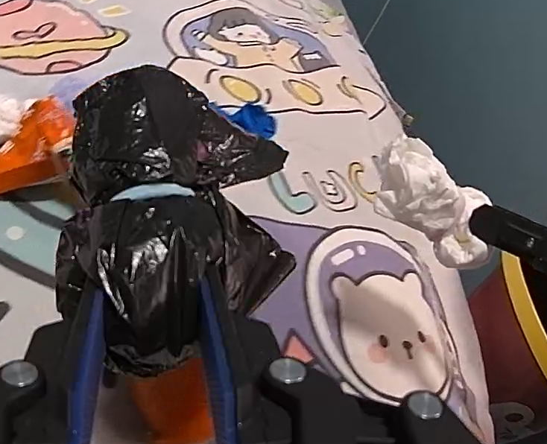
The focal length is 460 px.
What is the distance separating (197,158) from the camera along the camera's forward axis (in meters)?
0.149

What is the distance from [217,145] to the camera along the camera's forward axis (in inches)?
6.29

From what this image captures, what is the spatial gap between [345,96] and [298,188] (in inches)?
8.63

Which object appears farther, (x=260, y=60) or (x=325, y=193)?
(x=260, y=60)

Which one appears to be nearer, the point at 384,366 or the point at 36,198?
the point at 36,198

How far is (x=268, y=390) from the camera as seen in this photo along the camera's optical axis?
0.079 m

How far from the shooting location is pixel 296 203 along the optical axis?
368mm

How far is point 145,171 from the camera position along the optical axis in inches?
5.32

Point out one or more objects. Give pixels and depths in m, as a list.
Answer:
- knotted black plastic bag (156,218): 0.122 m

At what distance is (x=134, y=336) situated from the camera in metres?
0.109

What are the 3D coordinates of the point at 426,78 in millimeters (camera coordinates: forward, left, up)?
(1323, -495, 419)

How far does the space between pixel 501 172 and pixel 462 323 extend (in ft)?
2.045

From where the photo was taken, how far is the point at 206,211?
0.440 feet

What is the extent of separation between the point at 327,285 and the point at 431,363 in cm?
10.7

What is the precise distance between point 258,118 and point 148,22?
0.216 m

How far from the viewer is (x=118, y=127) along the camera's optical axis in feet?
0.468

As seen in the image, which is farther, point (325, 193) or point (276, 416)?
point (325, 193)

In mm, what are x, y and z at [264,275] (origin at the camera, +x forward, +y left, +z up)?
(152, 3, -18)
